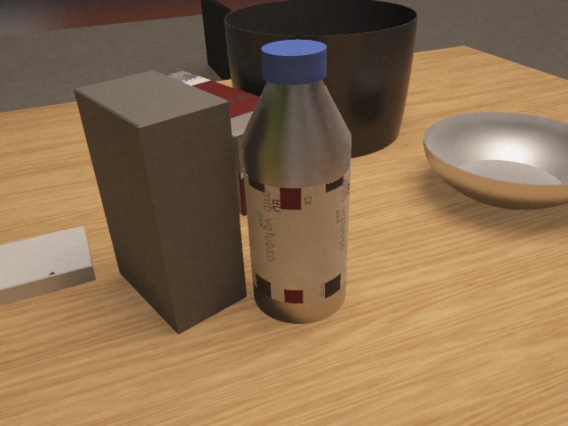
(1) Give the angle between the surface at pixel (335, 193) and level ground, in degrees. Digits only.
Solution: 90
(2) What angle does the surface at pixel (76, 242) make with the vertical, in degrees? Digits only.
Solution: 90
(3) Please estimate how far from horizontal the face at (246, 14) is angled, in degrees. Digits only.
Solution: 90
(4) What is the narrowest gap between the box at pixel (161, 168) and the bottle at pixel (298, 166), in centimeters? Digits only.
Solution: 0.4
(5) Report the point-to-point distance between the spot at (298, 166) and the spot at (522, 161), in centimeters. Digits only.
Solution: 27.6
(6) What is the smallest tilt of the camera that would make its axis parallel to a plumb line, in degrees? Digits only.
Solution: 59
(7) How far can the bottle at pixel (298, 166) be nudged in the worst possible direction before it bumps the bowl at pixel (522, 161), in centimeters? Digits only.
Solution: 10.8
